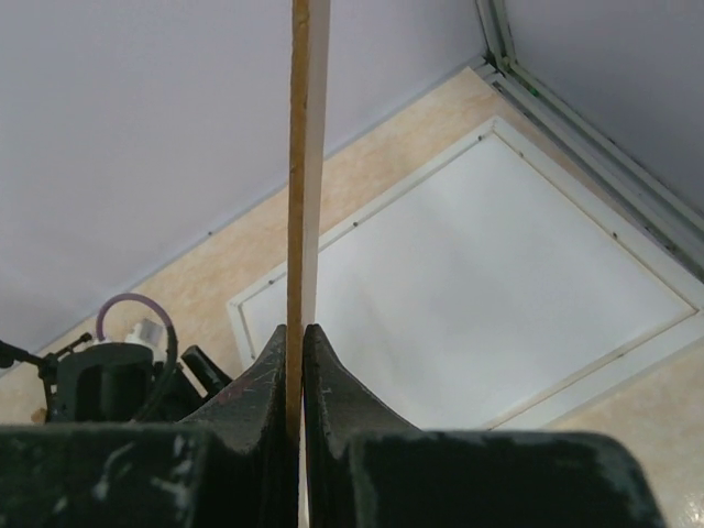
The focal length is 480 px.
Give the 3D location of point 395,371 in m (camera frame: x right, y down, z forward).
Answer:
(0.047, 0.119, 0.534)

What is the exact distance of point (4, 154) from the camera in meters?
0.62

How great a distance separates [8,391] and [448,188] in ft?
2.90

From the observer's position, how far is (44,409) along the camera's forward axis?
751 mm

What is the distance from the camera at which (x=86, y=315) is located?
2.856ft

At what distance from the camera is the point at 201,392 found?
21.83 inches

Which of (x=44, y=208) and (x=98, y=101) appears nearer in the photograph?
(x=98, y=101)

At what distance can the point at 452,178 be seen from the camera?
634 mm

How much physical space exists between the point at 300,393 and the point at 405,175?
1.966 ft

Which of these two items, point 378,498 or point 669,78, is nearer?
point 378,498

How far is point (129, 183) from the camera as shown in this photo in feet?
2.32

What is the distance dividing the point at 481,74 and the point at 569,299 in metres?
0.39

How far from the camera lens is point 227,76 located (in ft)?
2.11

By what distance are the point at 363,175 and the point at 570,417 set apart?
1.380 ft

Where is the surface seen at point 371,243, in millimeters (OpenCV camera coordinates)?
(24, -27, 639)

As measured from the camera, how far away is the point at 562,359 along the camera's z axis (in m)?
0.47

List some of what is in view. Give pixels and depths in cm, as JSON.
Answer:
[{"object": "white panel", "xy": [463, 275], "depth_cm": 55.8}]

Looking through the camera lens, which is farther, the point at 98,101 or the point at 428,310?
the point at 98,101
